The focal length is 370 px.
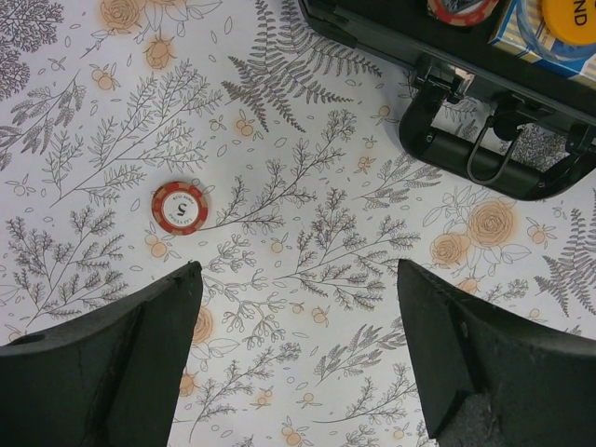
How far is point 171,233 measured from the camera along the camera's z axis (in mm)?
275

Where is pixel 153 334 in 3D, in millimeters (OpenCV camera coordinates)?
(-41, 30, 100)

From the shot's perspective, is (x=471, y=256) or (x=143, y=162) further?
(x=471, y=256)

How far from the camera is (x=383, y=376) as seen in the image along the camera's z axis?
1.031ft

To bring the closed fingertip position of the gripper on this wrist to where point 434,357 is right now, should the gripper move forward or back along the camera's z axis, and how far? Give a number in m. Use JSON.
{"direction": "back", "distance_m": 0.042}

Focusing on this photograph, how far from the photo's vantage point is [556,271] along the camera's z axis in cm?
30.7

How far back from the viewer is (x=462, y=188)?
0.960 feet

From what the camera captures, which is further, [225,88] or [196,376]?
[196,376]

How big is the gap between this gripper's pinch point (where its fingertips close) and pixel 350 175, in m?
0.15

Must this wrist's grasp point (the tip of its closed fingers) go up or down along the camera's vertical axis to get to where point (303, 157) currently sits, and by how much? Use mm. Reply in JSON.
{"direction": "up", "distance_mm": 71}

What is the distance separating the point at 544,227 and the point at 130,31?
358 mm

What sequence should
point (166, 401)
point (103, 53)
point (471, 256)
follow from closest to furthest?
point (166, 401), point (103, 53), point (471, 256)

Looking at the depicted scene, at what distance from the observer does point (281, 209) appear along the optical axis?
0.29 m

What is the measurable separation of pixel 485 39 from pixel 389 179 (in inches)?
4.39

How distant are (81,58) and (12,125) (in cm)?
7.3

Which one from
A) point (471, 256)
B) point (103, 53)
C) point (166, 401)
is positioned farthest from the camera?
point (471, 256)

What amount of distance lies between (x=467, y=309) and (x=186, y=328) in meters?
0.09

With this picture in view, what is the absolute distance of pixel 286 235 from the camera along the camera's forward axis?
0.957ft

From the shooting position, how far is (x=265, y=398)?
0.31m

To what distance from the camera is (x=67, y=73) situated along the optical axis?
0.27 m

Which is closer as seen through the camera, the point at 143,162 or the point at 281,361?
the point at 143,162

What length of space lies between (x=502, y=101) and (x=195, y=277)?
9.07 inches

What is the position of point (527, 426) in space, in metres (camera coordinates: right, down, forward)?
(0.042, 0.038, 0.067)

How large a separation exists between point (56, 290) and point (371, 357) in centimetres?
26.4

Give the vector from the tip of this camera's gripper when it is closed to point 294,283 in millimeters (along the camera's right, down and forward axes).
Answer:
(-5, 29, 149)

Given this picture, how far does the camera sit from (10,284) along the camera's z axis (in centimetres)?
28.8

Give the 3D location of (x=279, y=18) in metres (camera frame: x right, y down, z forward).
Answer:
(-0.017, -0.152, 0.267)
